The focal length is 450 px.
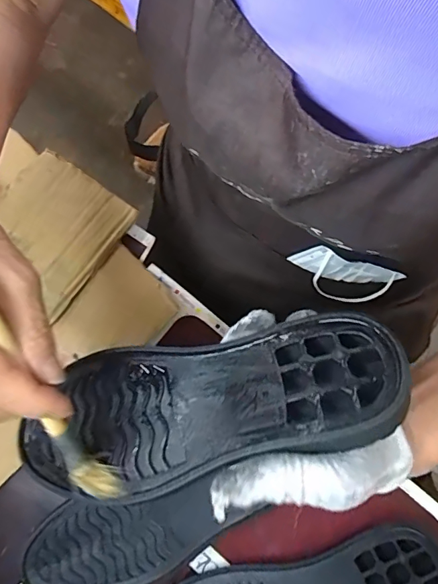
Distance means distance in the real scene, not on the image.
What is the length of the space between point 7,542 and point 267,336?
1.000 ft

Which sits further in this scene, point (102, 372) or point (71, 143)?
point (71, 143)

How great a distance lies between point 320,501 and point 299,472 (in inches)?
0.69

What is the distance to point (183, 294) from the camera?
425mm

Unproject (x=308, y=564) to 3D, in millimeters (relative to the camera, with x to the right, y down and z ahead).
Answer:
(72, 214, 392)

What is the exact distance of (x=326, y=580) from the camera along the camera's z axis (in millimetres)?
381

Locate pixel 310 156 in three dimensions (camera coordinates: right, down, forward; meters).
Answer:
(0.041, -0.062, 0.197)

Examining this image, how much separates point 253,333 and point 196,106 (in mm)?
132

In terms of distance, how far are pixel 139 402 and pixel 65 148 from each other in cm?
117.3

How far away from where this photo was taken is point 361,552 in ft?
1.259

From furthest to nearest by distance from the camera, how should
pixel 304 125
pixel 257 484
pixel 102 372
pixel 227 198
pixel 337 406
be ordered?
pixel 227 198
pixel 102 372
pixel 337 406
pixel 257 484
pixel 304 125

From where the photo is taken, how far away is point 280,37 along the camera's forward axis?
0.203m

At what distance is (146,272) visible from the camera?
420 mm

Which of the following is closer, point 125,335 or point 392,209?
point 392,209

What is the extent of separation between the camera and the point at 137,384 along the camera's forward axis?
0.931ft

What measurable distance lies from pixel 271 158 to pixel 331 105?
38 millimetres

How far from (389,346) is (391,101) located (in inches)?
4.74

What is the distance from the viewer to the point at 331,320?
25.4 cm

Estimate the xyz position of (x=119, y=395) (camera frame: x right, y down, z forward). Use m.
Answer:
(-0.062, 0.061, 0.286)

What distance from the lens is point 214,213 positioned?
0.422m

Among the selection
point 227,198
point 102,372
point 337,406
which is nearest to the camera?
point 337,406

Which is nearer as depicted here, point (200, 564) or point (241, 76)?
point (241, 76)

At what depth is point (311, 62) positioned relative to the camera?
0.656ft
